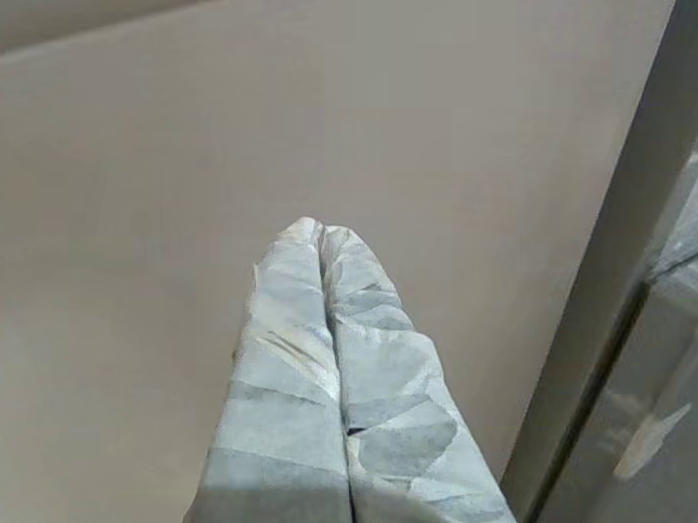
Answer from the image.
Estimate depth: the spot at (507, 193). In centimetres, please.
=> 47.3 centimetres
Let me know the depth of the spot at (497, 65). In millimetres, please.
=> 389 millimetres
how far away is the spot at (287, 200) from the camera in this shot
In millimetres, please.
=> 336 millimetres
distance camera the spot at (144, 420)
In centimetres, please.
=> 35.1 centimetres
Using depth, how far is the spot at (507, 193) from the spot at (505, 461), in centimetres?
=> 44.5 centimetres
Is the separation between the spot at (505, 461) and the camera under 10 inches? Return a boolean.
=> false
